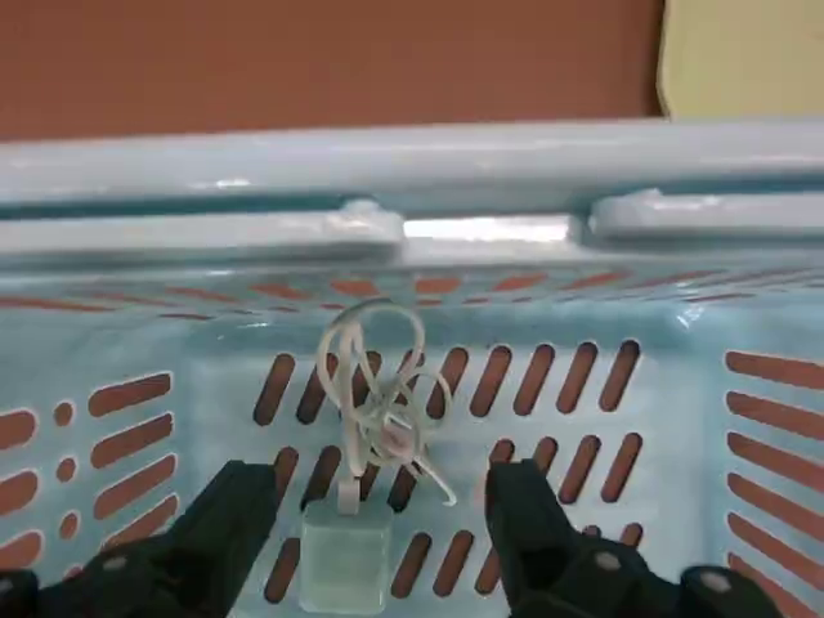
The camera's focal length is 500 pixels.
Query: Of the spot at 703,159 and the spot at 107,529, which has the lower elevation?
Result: spot at 107,529
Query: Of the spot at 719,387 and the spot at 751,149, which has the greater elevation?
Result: spot at 751,149
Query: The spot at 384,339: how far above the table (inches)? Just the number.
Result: 0
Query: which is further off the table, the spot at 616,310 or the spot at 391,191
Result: spot at 391,191
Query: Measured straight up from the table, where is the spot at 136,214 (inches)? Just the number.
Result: 7
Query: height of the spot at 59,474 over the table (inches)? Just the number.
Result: 3
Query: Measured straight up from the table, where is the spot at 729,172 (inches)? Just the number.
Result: 7
